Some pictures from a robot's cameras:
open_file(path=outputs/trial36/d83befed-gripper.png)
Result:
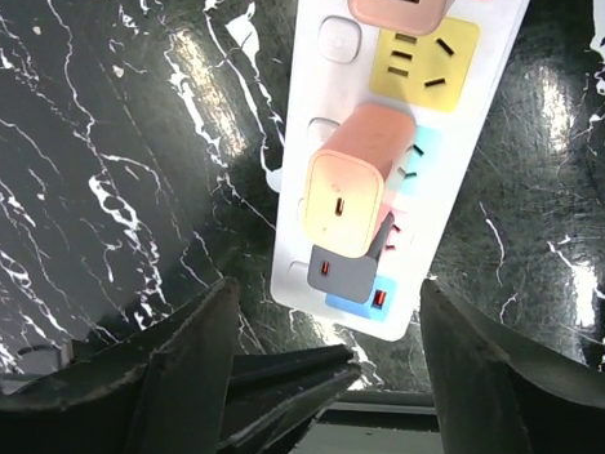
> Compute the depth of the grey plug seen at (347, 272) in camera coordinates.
20.8 cm
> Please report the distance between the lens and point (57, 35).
27.0 cm
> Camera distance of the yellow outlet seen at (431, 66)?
17.9 cm
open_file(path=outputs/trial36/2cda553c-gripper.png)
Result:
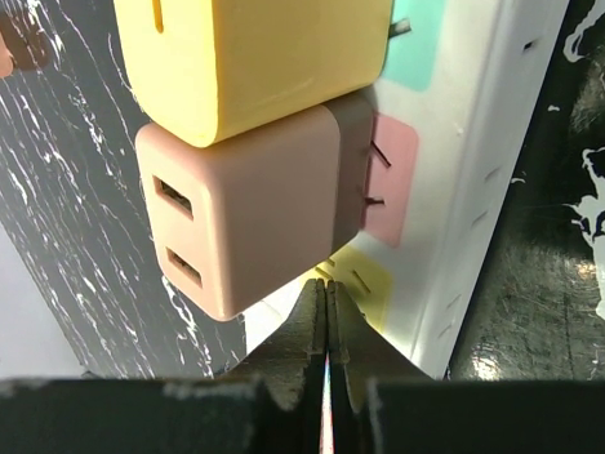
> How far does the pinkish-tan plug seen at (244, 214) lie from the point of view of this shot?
9.3 cm
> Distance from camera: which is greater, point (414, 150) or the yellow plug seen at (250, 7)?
point (414, 150)
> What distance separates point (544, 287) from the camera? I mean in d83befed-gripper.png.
25.5 cm
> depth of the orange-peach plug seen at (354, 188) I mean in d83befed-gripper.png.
17.0 cm
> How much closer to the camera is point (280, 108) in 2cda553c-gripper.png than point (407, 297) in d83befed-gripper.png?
16.4 cm
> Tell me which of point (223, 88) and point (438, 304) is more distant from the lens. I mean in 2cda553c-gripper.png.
point (438, 304)
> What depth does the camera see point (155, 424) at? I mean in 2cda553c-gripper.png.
3.3 cm
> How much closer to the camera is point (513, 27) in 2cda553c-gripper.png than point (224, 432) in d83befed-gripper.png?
12.5 cm
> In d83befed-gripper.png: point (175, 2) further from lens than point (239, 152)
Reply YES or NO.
NO
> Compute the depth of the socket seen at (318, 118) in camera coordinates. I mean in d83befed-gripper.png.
20.9 cm
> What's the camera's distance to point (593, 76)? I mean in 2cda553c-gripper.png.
10.2 cm
